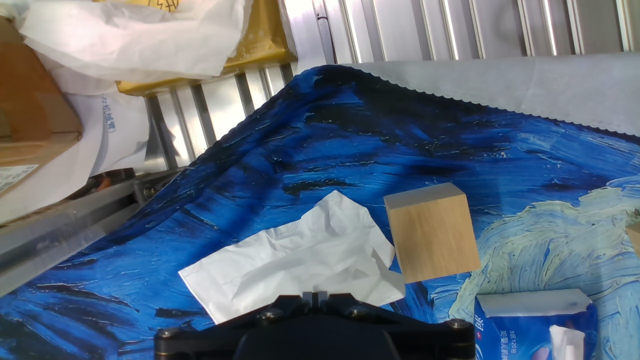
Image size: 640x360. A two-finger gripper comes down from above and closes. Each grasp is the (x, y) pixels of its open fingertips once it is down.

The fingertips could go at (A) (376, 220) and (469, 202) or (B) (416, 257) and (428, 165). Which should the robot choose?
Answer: A

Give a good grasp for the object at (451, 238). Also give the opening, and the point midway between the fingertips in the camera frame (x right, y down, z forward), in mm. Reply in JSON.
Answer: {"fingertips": [[377, 240], [475, 218]], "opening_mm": 82, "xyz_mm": [85, 44, 373]}

